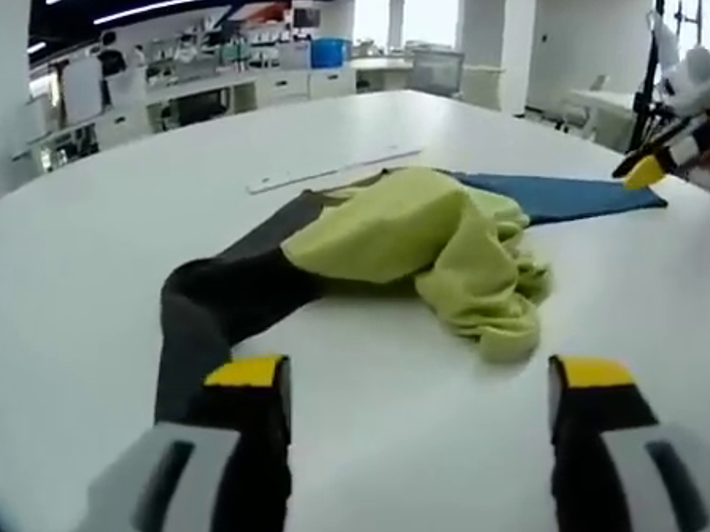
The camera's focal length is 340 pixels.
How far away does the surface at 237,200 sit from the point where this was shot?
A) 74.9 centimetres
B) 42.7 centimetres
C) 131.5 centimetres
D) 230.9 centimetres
B) 42.7 centimetres
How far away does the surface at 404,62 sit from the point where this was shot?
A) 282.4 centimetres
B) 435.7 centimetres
A) 282.4 centimetres
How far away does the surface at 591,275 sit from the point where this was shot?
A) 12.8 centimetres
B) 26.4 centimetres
B) 26.4 centimetres
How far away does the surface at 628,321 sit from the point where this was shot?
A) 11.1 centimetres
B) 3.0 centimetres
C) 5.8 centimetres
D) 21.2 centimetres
D) 21.2 centimetres
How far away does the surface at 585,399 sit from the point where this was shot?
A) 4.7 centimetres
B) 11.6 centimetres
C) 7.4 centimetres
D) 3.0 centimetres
C) 7.4 centimetres
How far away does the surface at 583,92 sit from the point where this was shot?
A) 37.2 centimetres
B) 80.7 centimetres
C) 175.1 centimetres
C) 175.1 centimetres
